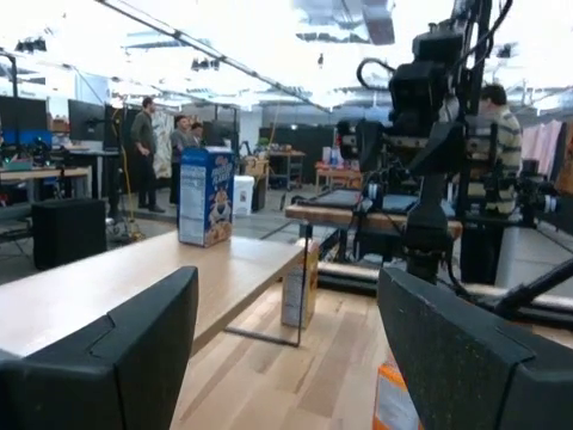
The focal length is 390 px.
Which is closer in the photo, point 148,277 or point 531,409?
point 531,409

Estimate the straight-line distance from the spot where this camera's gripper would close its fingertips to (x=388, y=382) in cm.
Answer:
20.8

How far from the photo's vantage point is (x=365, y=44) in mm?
4457

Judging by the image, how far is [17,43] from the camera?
3.970 meters

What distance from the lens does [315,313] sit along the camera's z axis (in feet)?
2.207

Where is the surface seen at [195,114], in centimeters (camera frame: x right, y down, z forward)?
(-115.0, -126.3, 478.1)

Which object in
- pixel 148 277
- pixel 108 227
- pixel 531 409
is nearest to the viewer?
pixel 531 409

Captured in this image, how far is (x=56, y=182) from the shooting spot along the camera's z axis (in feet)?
11.429

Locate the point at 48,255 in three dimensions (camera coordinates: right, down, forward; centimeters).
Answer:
(-203.6, 34.2, 314.2)

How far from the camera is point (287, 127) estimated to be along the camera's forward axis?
4816mm

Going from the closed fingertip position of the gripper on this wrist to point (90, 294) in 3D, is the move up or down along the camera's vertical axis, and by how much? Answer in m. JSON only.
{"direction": "down", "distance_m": 0.047}

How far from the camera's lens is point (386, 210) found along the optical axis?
1.817m

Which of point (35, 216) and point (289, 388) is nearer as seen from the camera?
point (289, 388)

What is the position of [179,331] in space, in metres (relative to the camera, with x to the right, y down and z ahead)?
(-0.024, 0.026, 0.086)

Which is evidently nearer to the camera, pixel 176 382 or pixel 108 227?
pixel 176 382

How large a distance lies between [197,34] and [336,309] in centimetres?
466.5

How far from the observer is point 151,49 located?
181.65 inches

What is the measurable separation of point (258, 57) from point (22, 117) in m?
2.634

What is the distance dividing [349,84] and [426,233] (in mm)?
4235

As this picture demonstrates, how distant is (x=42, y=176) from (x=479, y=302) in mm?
3452

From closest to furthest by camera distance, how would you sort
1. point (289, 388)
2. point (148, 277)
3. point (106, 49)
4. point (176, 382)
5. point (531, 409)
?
point (531, 409)
point (176, 382)
point (148, 277)
point (289, 388)
point (106, 49)

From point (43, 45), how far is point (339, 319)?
16.194ft

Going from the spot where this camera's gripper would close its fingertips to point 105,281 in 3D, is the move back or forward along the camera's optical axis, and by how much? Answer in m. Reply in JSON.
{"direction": "forward", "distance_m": 0.236}

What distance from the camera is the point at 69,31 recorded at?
4.261 metres

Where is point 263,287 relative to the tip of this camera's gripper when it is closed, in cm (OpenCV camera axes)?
(-2.5, 5.1, 26.9)

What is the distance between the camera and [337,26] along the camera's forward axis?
438.0 centimetres

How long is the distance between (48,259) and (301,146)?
3.029 meters
